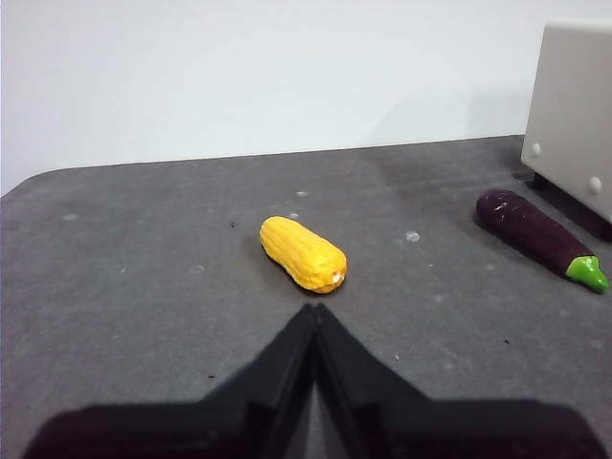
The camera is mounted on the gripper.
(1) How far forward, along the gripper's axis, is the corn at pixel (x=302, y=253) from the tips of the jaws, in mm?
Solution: 245 millimetres
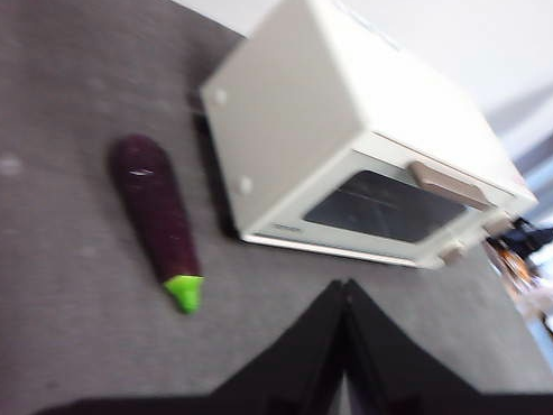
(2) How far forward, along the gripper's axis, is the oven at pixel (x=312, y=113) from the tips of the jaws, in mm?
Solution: 336 millimetres
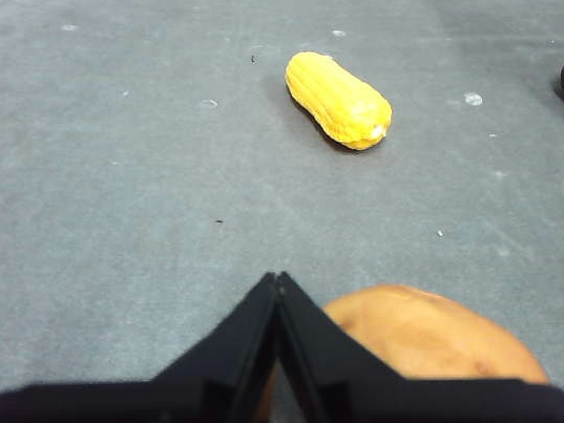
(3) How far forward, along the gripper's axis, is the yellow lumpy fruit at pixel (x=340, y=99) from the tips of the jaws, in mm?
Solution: 238 millimetres
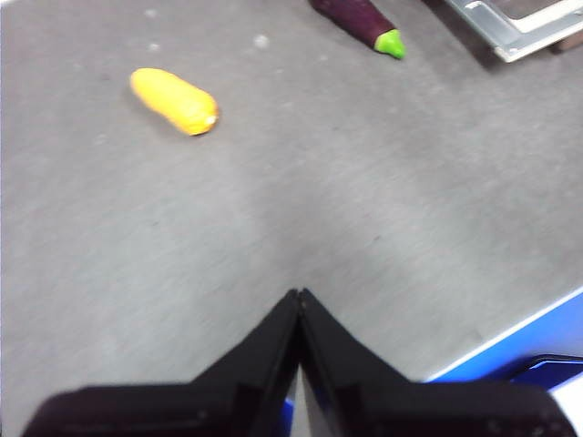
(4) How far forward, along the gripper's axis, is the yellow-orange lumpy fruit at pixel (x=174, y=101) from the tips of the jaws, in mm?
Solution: 366 millimetres
